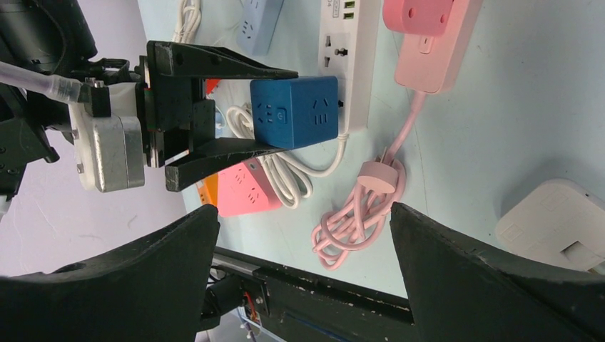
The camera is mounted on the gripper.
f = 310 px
Question: From the camera's view, which side of the white plastic power strip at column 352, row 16, left or right, is farther from the gripper?
Answer: Right

Question: Sweeping a ruler's edge bottom-to-top across the picture, which object does it meet first, the white plastic power strip or the blue plastic cube socket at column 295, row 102?
Answer: The blue plastic cube socket

